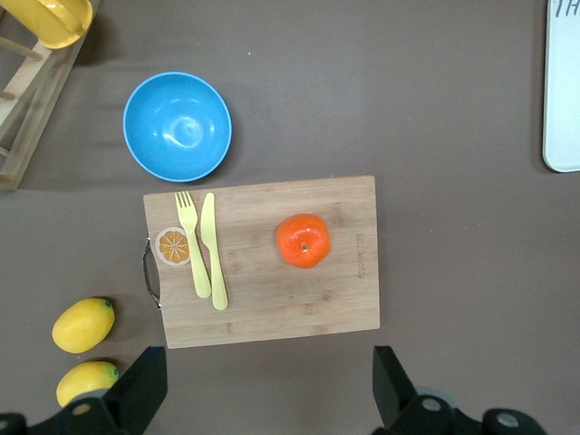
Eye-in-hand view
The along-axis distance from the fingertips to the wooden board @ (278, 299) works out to 36 centimeters.
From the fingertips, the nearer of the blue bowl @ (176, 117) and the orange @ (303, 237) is the orange.
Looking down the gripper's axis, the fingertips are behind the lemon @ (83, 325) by 31 centimeters.
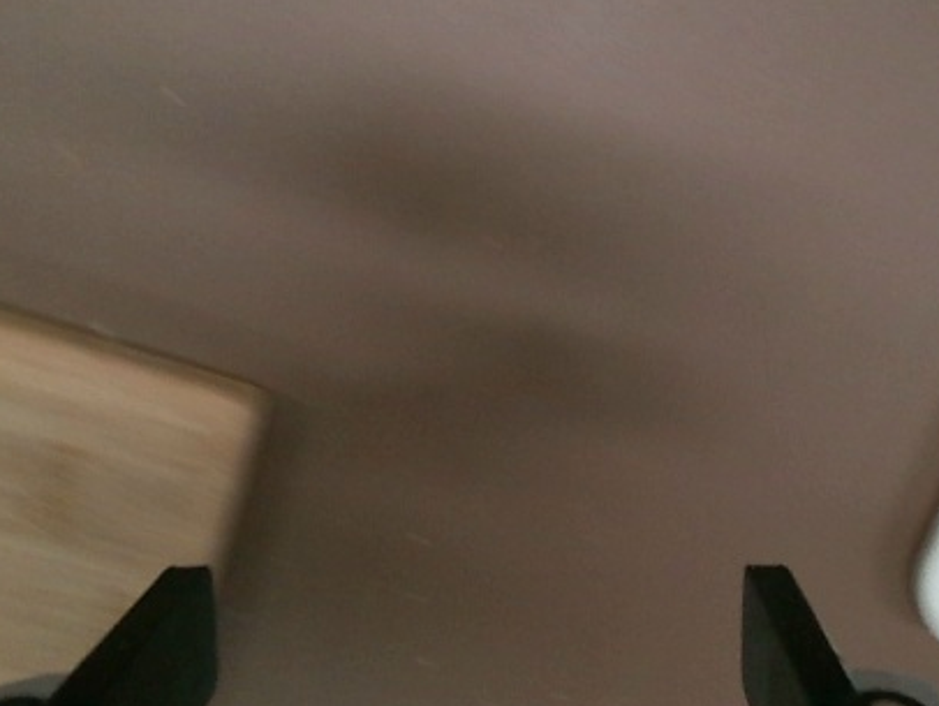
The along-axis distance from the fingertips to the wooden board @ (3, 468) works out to 14 centimeters.
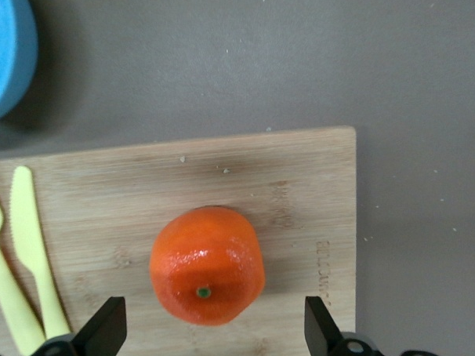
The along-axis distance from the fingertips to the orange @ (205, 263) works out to 1 centimeter.
